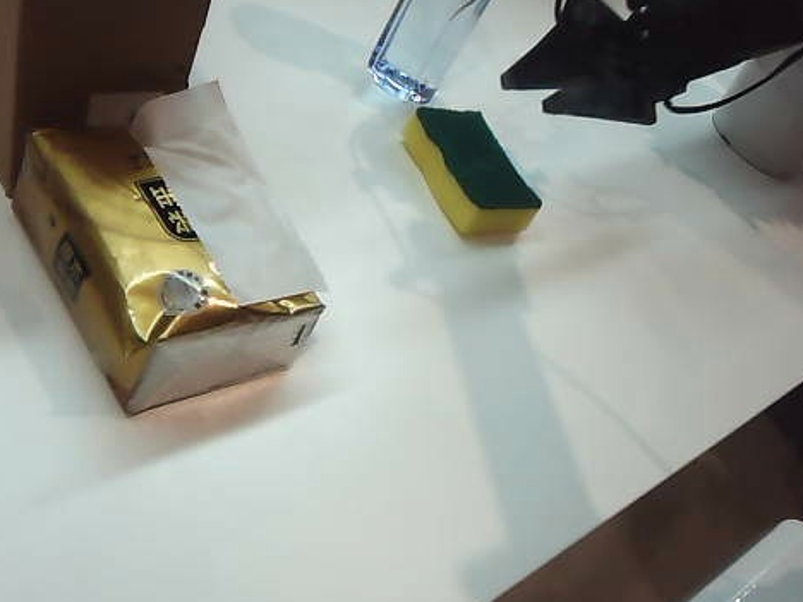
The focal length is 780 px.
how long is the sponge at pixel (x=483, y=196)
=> 11.6 cm
